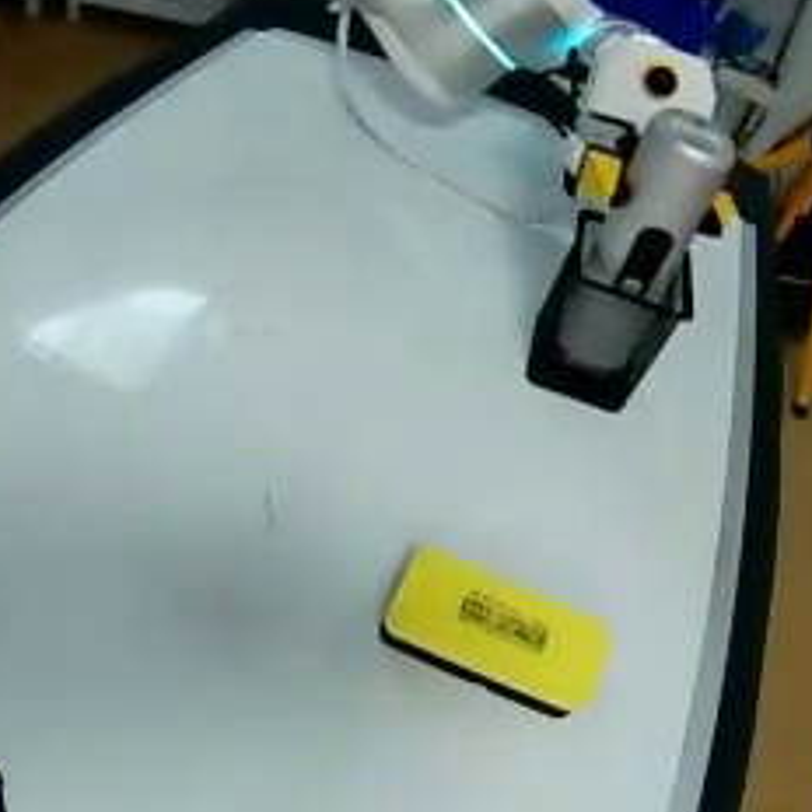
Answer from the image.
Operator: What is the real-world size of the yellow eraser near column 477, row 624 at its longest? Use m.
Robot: 0.111 metres
